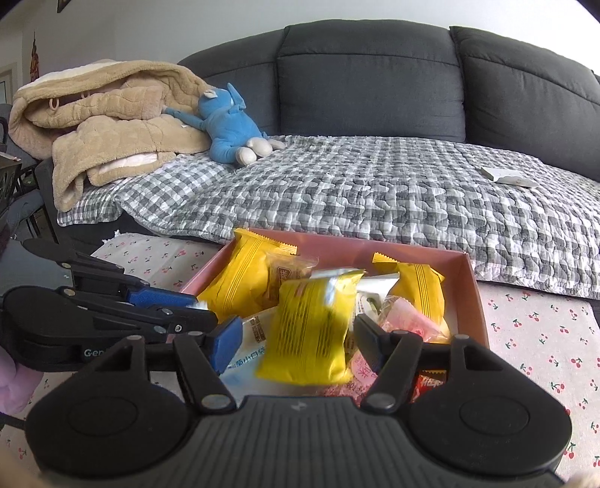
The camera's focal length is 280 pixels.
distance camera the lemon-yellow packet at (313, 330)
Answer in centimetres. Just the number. 17.3
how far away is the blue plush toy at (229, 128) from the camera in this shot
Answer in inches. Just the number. 25.5
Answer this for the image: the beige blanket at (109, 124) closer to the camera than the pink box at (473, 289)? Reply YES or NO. NO
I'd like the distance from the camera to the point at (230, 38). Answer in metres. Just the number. 0.912
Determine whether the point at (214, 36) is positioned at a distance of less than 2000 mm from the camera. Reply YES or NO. YES
